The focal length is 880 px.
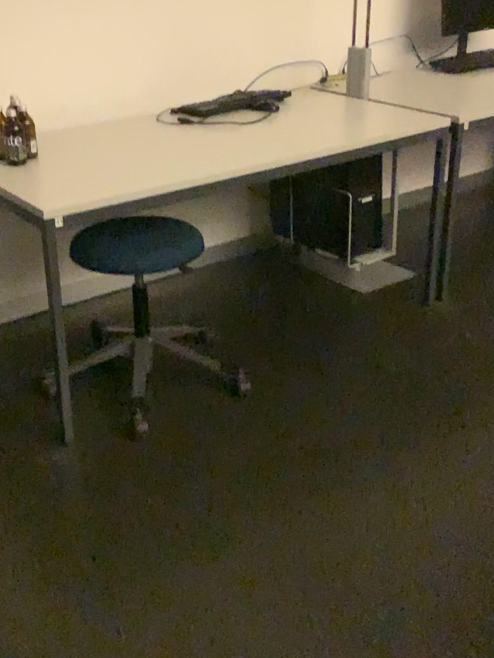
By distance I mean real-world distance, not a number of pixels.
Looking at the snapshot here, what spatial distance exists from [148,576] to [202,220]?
6.58ft

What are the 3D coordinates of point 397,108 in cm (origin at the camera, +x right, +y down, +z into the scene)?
(57, -83, 331)

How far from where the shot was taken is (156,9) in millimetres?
3293

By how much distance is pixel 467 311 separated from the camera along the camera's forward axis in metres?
3.36

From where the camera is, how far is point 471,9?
3957 mm

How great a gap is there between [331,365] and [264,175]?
2.33ft

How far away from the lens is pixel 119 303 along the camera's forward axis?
3.30m

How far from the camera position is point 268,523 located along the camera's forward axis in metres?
2.27

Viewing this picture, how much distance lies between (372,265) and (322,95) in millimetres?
707

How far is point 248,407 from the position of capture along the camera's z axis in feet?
9.13

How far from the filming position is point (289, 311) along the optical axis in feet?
11.1

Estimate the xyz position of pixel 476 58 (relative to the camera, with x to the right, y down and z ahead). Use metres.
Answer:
(1.07, -1.26, 4.09)

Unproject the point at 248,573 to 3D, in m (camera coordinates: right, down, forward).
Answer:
(0.00, 0.57, 2.10)

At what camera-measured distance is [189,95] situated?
3.52 meters

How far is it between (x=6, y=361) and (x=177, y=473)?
89cm

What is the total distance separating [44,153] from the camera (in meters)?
2.72

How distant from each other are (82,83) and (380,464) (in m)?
1.76
